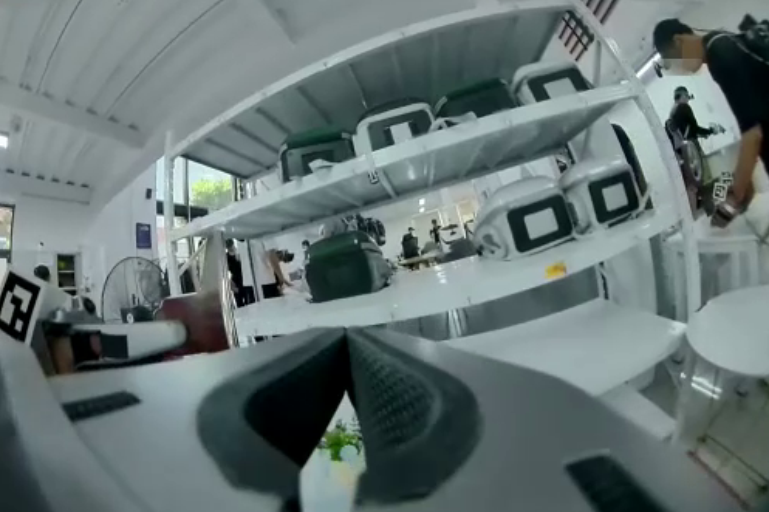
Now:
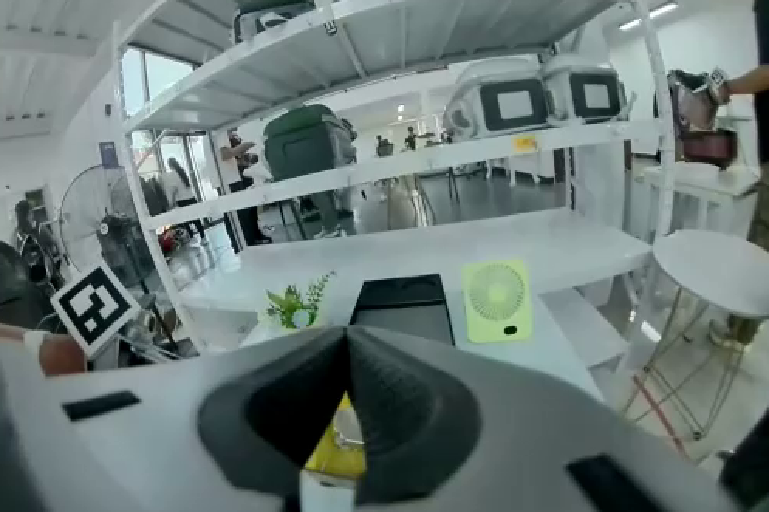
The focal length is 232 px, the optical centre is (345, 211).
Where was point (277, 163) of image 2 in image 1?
[318, 287]
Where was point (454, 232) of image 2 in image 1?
[488, 341]
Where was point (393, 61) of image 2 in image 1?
[422, 182]
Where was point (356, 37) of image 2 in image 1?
[391, 172]
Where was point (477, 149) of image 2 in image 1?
[511, 282]
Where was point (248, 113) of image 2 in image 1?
[286, 227]
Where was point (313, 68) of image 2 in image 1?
[351, 197]
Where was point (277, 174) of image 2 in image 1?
[318, 296]
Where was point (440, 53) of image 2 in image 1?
[464, 171]
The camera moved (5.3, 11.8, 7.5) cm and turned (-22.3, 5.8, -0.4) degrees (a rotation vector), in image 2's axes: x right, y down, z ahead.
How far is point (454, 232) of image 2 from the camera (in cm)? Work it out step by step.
In image 1: (488, 341)
Lens distortion: too large to triangulate
Depth: about 104.6 cm
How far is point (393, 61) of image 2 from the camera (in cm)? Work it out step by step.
In image 1: (422, 182)
Lens distortion: too large to triangulate
Depth: about 92.4 cm
